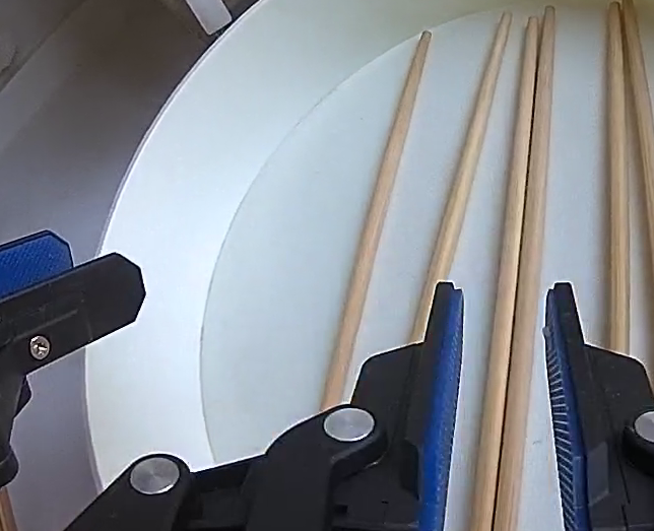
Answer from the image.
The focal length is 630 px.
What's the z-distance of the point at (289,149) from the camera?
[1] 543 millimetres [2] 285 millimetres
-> 2
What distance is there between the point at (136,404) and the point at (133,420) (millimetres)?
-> 7 millimetres.
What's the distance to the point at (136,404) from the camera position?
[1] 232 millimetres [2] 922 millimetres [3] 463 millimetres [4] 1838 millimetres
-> 1
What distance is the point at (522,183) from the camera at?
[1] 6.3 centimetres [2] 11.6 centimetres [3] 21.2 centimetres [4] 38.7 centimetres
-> 3
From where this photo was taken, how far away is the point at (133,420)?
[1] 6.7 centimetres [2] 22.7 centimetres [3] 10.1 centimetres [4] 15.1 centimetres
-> 2
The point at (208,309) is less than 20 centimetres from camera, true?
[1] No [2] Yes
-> 1
